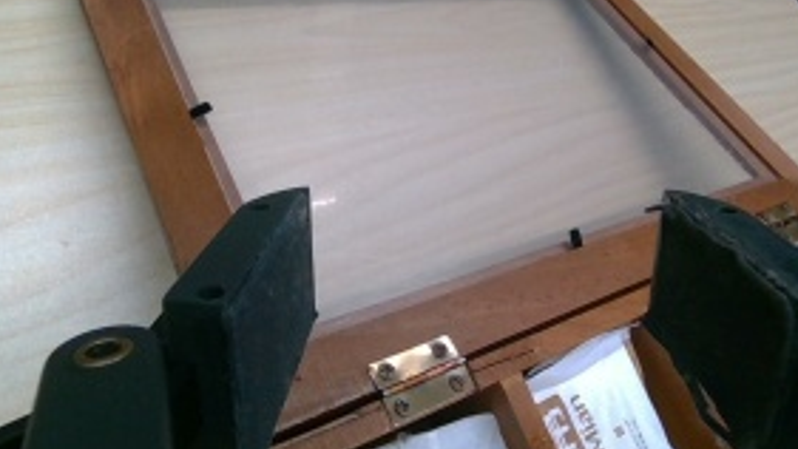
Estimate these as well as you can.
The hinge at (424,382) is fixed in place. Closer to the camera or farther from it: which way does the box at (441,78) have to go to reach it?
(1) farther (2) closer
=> (2)
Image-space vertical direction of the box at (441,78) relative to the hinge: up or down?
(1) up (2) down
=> (1)
